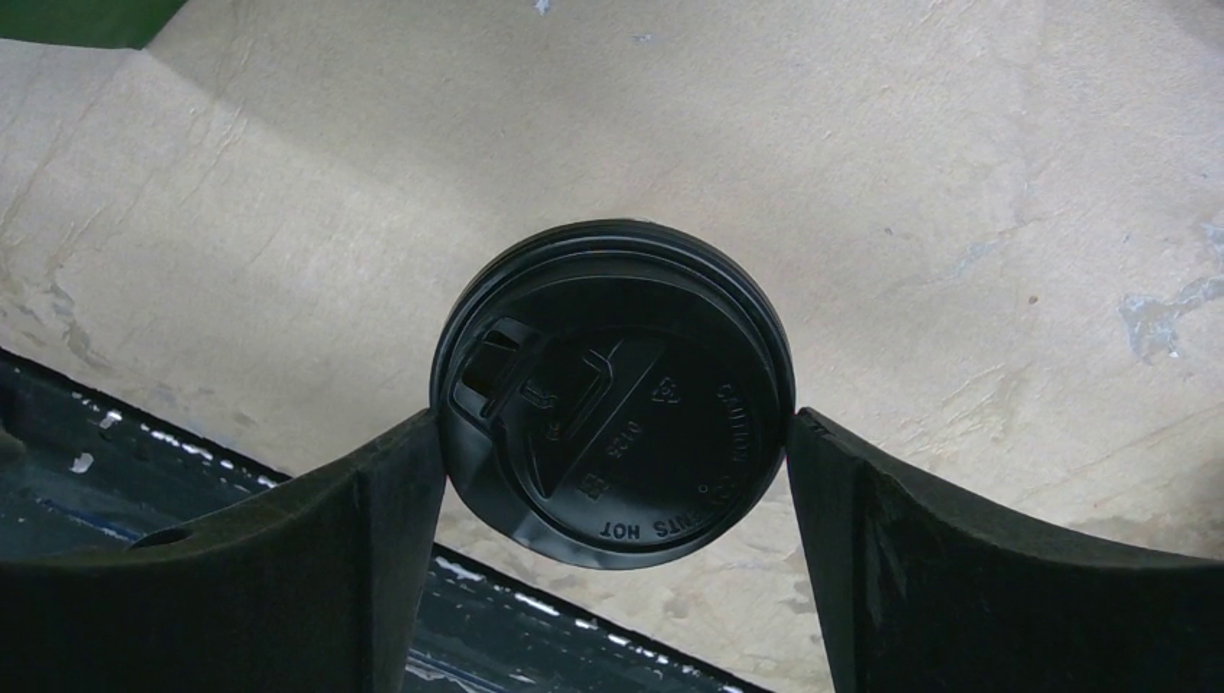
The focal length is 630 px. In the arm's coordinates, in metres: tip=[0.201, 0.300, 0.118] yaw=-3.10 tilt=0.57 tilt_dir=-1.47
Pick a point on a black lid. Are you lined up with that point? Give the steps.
Black lid: at (614, 383)
Spot straight below the gripper: (616, 420)
Error right in the picture ≈ -0.001 m
Error up in the picture ≈ 0.012 m
Picture right, in the arm's axes = (cos(yaw), sin(yaw)) = (cos(-3.10), sin(-3.10)) = (-0.999, -0.042)
Picture up, in the arm's axes = (-sin(yaw), cos(yaw)) = (0.042, -0.999)
Move = error right × picture right + error up × picture up = -0.001 × (-0.999, -0.042) + 0.012 × (0.042, -0.999) = (0.002, -0.012) m
Target = tip + move = (0.201, 0.300) + (0.002, -0.012) = (0.203, 0.288) m
Distance to move = √(0.002² + (-0.012)²) = 0.012 m
Lined up (within 0.02 m)? 0.012 < 0.02, so yes
